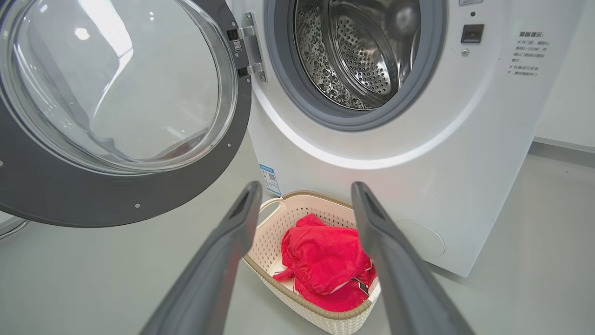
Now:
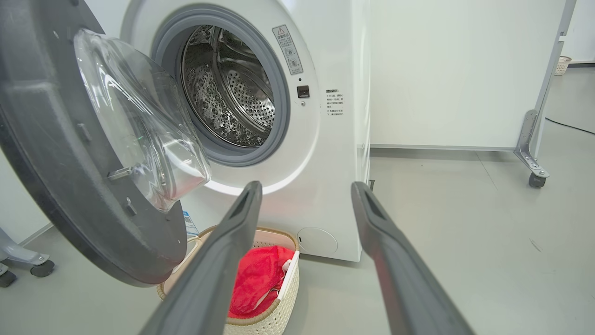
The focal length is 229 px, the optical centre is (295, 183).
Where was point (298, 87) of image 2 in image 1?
[466, 26]
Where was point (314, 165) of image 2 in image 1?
[453, 144]
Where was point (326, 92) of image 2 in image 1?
[519, 35]
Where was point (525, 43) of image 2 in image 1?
out of view
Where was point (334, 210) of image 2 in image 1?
[459, 208]
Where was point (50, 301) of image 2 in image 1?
[144, 228]
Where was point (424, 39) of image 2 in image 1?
out of view
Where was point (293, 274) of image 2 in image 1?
hidden
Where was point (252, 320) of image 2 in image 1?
[333, 312]
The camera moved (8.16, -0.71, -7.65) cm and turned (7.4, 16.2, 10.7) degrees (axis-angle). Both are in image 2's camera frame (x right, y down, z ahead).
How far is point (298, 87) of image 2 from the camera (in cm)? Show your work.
In image 1: (466, 26)
Lens distortion: too large to triangulate
Depth by eye ≈ 40.6 cm
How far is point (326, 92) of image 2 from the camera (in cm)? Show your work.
In image 1: (519, 35)
Lens distortion: too large to triangulate
Depth by eye ≈ 37.9 cm
